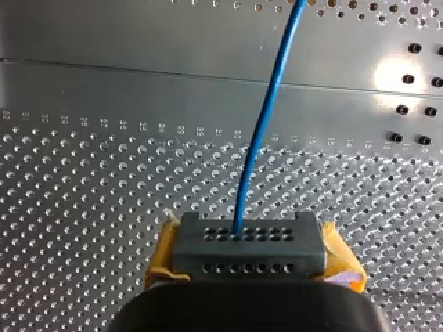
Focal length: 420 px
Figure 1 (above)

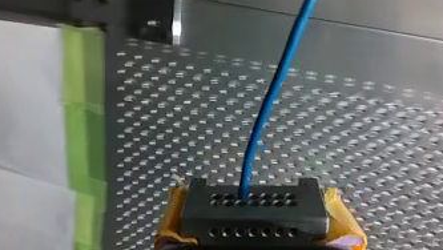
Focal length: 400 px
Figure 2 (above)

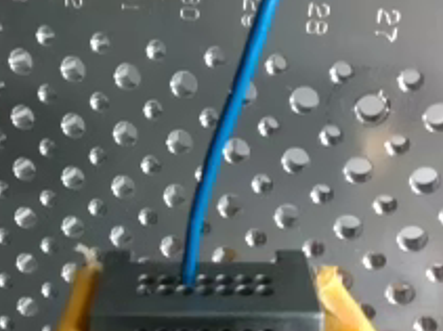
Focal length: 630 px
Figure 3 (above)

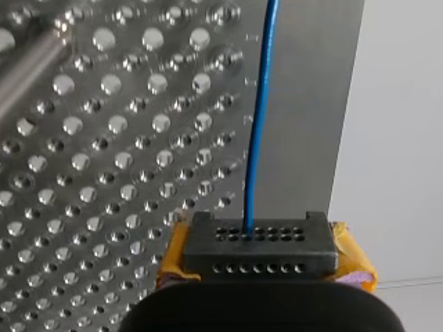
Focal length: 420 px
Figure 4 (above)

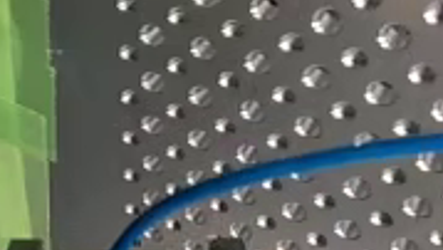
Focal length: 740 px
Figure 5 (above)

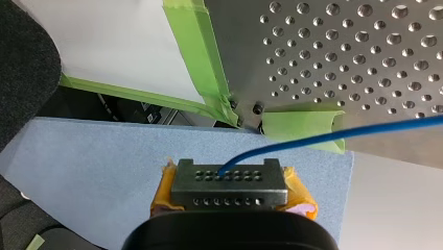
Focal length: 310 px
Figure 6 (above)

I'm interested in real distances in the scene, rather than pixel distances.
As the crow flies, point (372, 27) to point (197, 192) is 175mm.
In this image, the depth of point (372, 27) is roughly 212mm.
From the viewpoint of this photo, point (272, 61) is 274mm away.
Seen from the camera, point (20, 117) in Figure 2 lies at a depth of 525mm.
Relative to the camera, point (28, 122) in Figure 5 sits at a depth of 323mm.
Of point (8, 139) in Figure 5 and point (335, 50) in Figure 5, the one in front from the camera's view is point (335, 50) in Figure 5.
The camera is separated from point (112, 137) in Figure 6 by 434mm.
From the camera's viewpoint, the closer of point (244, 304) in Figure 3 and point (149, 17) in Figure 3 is point (244, 304) in Figure 3.
